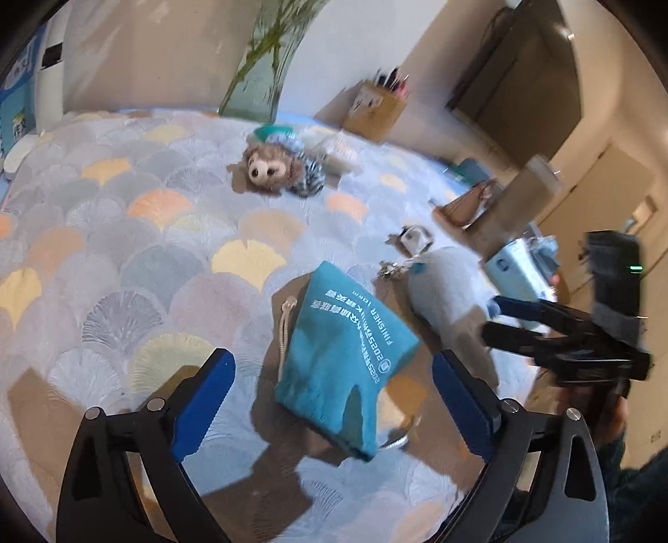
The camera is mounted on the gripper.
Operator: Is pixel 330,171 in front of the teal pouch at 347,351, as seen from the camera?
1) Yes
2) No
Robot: 2
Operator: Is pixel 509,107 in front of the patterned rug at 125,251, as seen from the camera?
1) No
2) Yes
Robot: 1
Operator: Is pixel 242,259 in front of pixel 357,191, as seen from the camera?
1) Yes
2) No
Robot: 1
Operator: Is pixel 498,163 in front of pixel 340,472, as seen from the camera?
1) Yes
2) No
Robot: 2
